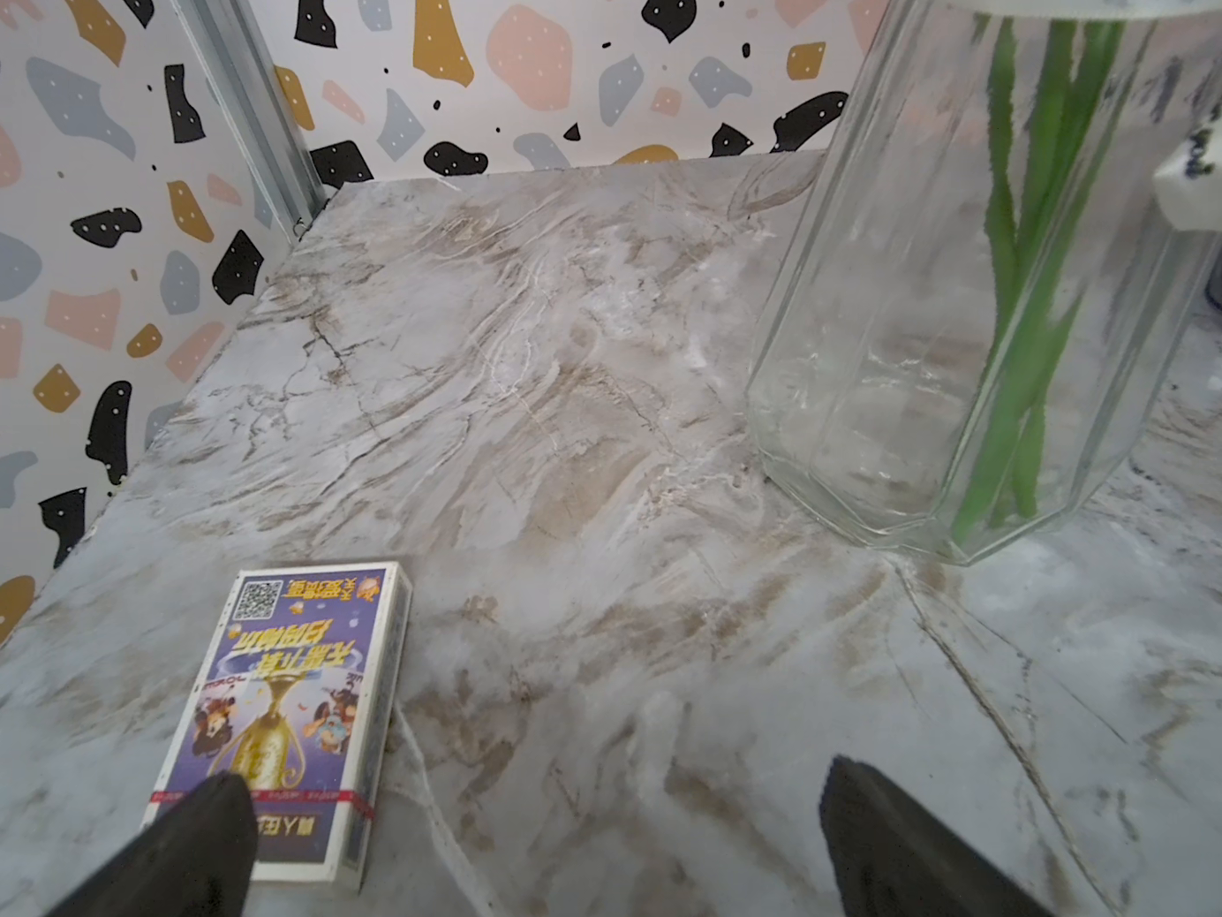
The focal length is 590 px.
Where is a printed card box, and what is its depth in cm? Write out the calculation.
Position in the image: (290, 716)
Endpoints: (192, 700), (382, 731)
Span in pixels = sqrt((382 - 192)^2 + (731 - 700)^2) = 193 px
Actual span: about 6.1 cm
Depth = focal length * actual span / span in pixels = 590 * 6.1 / 193 = 18.6 cm
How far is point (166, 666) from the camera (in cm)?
21.2
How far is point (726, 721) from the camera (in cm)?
17.3
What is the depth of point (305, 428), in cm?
28.3
